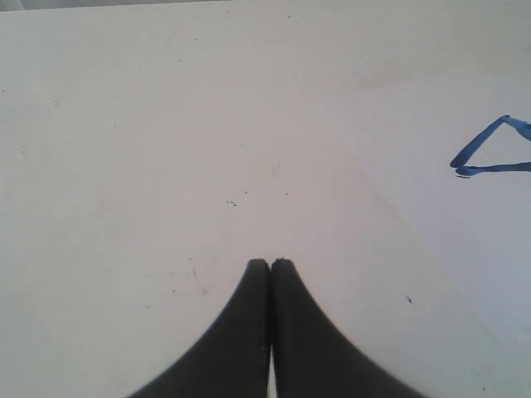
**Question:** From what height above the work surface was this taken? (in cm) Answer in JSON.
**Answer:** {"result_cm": 23.0}

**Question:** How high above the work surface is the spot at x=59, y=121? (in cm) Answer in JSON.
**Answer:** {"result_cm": 0.0}

